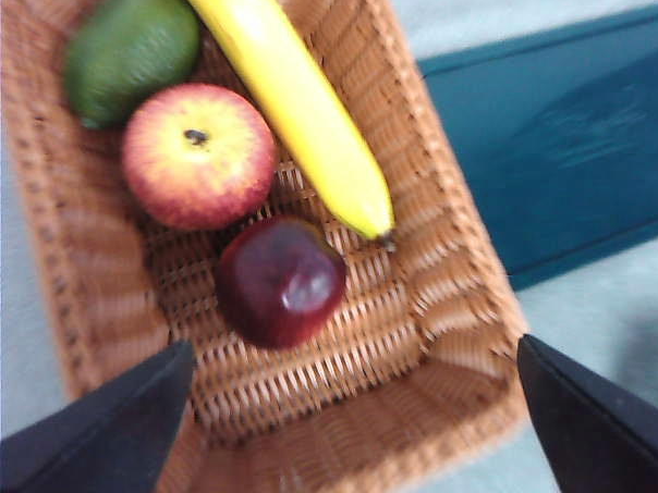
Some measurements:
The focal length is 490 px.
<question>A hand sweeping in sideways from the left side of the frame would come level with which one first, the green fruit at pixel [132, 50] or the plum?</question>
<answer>the green fruit</answer>
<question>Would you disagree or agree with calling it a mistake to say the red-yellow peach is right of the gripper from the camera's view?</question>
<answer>agree</answer>
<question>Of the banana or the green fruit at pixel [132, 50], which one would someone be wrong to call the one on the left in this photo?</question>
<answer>the banana</answer>
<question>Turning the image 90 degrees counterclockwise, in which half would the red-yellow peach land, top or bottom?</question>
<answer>bottom</answer>
